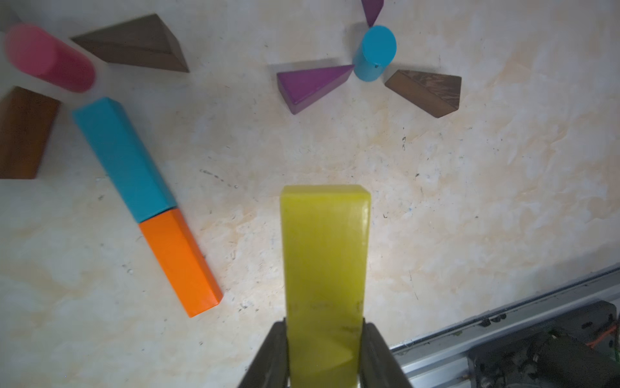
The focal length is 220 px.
Of right or left, which half of the picture contains the orange bar near (181, 262)?
Left.
Does nudging the orange bar near (181, 262) on its right side, as the camera sees it, move it farther or closer, relative to the blue cylinder near (373, 54)?
Farther.
If both were identical tools, which would look smaller to this wrist camera, the blue cylinder near (373, 54) or the yellow bar near (326, 255)?
The blue cylinder.
If the picture were gradually cropped from its right side, which of the teal bar near (122, 157) or the yellow bar near (326, 255) would survive longer?
The teal bar.
Suppose someone rolled the brown wedge near (427, 92) directly at the teal bar near (122, 157). Would it head toward the left or right of the photo?
Left.
